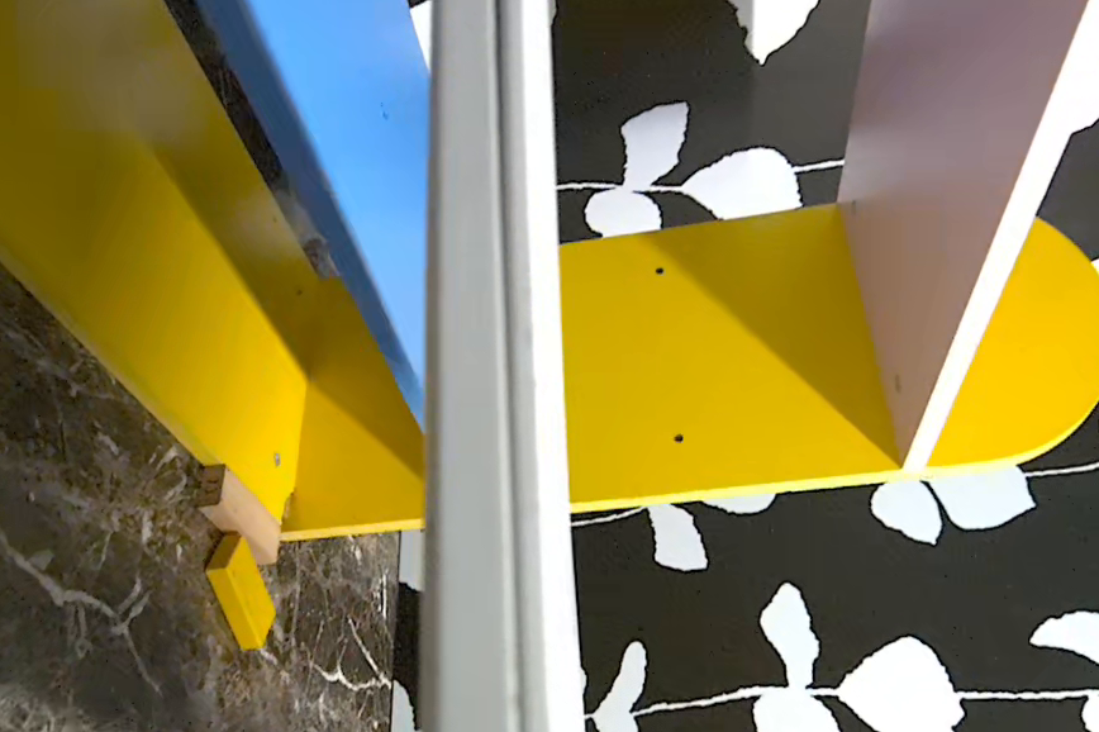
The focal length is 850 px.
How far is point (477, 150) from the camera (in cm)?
8.7
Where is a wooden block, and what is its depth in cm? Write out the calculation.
Position in the image: (233, 570)
Edges: (219, 542), (264, 644)
Apparent size = sqrt((264 - 219)^2 + (644 - 542)^2) = 111 px
Actual size ≈ 6.4 cm
Distance = focal length * actual size / apparent size = 850 * 6.4 / 111 = 49.0 cm
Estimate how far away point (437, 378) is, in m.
0.081
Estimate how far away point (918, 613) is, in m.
0.820
